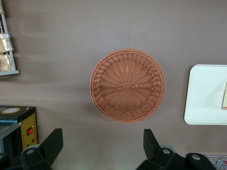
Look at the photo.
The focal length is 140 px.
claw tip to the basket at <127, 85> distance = 42.2 centimeters
